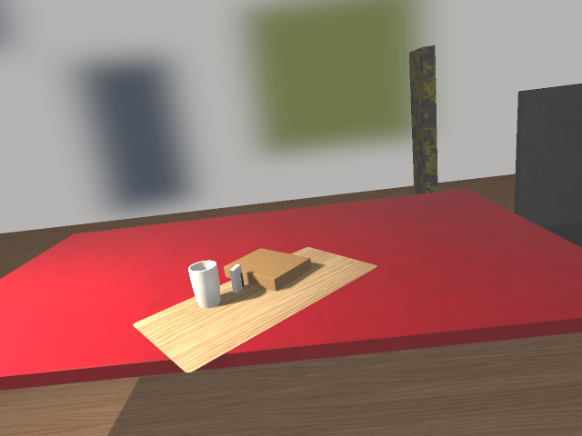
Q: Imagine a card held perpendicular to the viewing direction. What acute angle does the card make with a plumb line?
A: 16°
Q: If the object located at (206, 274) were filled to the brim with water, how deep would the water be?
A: 7.9 centimeters
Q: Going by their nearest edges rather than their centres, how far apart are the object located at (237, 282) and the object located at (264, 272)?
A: 1.4 centimeters
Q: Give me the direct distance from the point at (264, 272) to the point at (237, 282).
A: 6.0 centimeters
